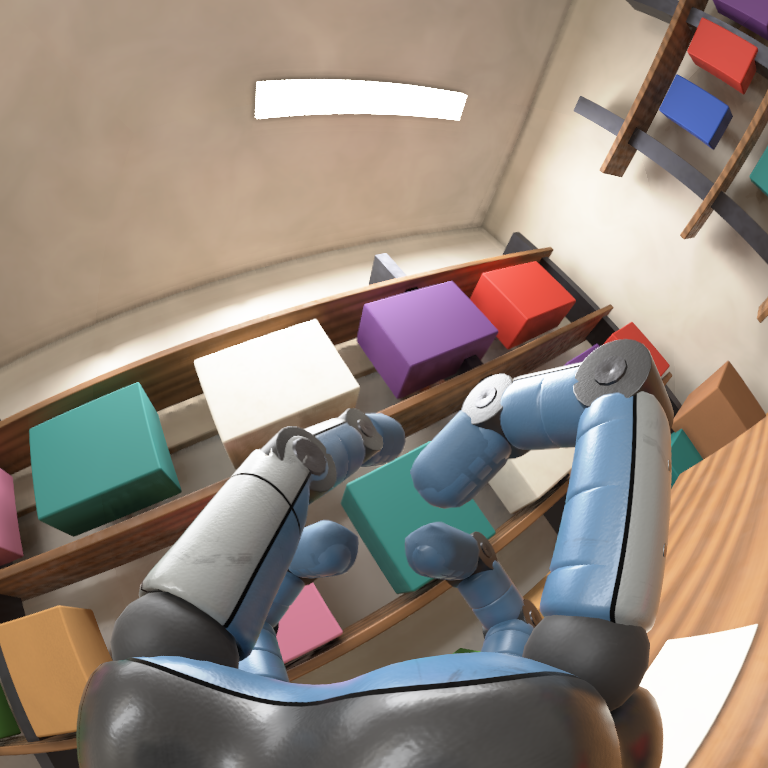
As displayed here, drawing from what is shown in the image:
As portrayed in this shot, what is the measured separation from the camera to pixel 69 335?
137.7cm

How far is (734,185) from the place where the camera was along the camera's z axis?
1.012m

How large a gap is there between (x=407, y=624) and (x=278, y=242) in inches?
71.74

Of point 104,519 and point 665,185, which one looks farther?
point 665,185

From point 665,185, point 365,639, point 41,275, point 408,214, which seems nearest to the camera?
point 365,639

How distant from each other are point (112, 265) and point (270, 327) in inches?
35.36

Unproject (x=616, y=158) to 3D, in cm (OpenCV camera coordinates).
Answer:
(111.4, -108.1, 129.6)

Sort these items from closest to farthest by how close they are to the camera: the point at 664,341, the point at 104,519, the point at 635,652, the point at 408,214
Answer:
the point at 635,652
the point at 104,519
the point at 664,341
the point at 408,214

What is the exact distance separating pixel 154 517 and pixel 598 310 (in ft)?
6.759

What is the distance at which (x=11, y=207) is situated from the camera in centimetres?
77.6

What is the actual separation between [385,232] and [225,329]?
1.369 meters

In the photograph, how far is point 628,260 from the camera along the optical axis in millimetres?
1726

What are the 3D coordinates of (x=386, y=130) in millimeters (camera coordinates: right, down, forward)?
(12, -1262, 1545)

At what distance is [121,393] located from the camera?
88.8 centimetres

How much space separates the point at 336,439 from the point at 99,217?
5.513ft

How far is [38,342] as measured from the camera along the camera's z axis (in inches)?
49.96

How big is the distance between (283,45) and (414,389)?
1449 millimetres

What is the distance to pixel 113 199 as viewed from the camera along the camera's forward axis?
1.082 metres

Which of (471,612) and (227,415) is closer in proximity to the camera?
(227,415)

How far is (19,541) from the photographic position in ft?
2.268

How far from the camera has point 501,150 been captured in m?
2.018

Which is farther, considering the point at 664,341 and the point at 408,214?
the point at 408,214

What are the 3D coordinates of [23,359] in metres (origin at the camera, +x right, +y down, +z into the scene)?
(-1.823, -0.124, 1.236)
